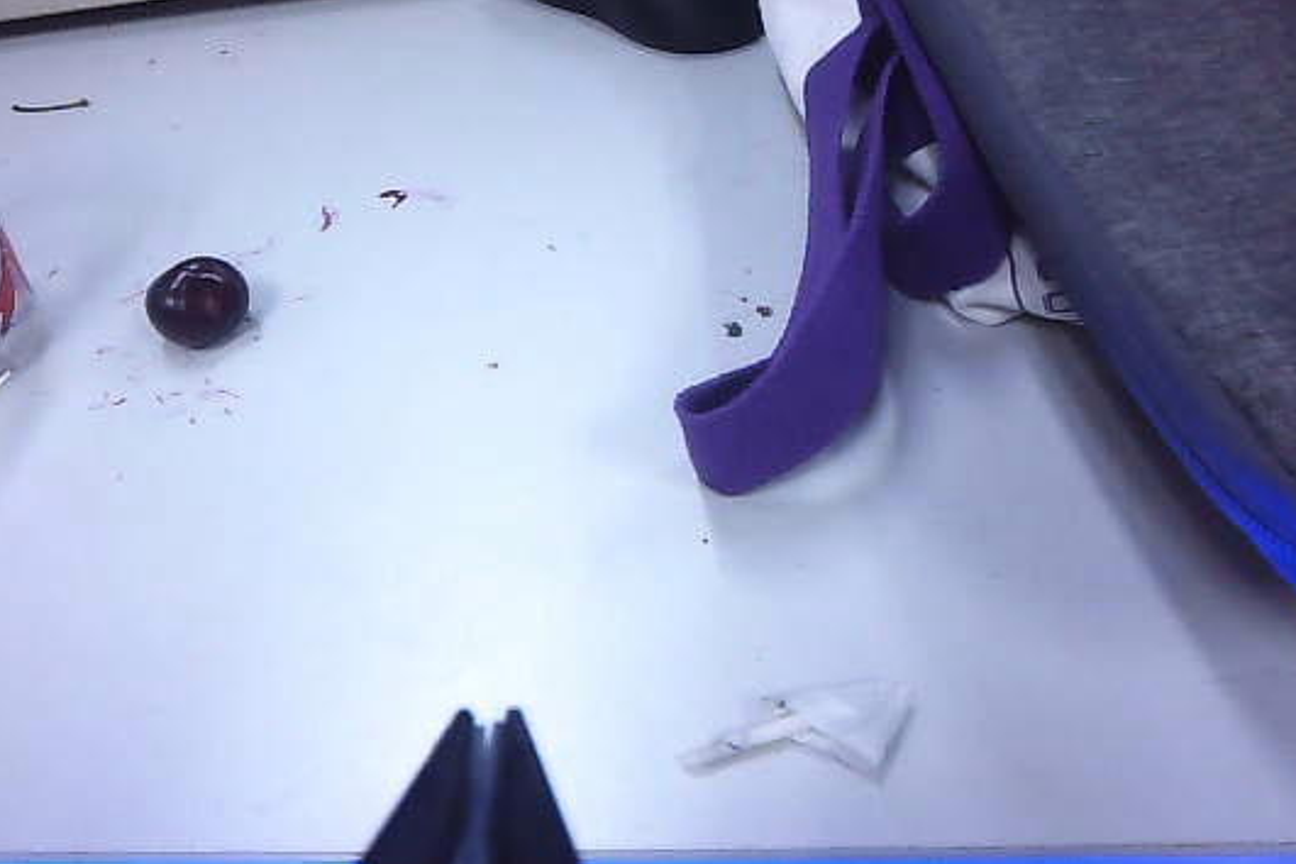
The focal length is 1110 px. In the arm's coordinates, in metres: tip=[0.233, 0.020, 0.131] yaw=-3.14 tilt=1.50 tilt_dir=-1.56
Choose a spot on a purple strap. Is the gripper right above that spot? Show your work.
Purple strap: at (833, 291)
Going straight down, the gripper lands: below the image
Offset right in the image ≈ 0.055 m
Offset up in the image ≈ 0.157 m
Image right, in the arm's axes = (cos(yaw), sin(yaw)) = (cos(-3.14), sin(-3.14)) = (-1.000, -0.002)
Image up, in the arm's axes = (-sin(yaw), cos(yaw)) = (0.002, -1.000)
Move = offset right * image right + offset up * image up = 0.055 * (-1.000, -0.002) + 0.157 * (0.002, -1.000) = (-0.055, -0.157) m
Goal = tip + move = (0.233, 0.020) + (-0.055, -0.157) = (0.178, -0.137) m
Distance to move = sqrt((-0.055)^2 + (-0.157)^2) = 0.166 m
Lined up (within 0.02 m)? 0.166 >= 0.02, so no
